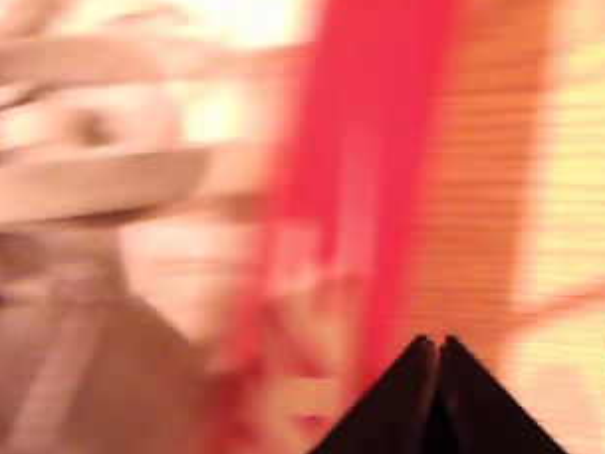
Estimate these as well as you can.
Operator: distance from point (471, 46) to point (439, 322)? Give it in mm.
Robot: The distance from point (471, 46) to point (439, 322) is 70 millimeters.
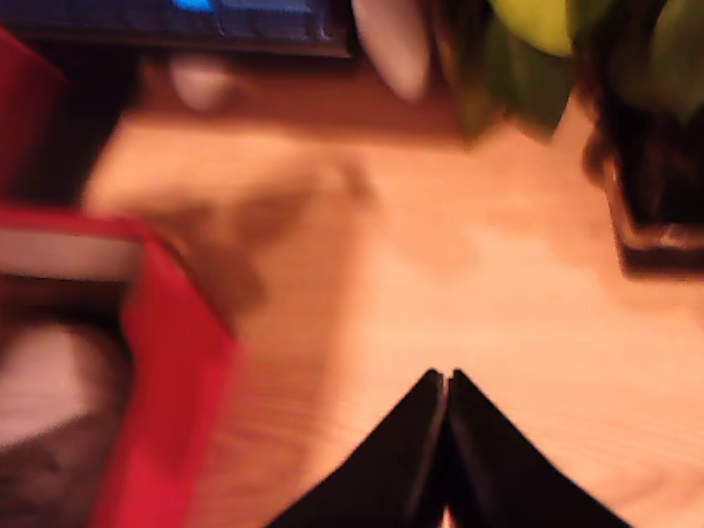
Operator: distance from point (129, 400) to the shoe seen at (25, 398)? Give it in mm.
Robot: The distance from point (129, 400) to the shoe seen at (25, 398) is 36 millimeters.
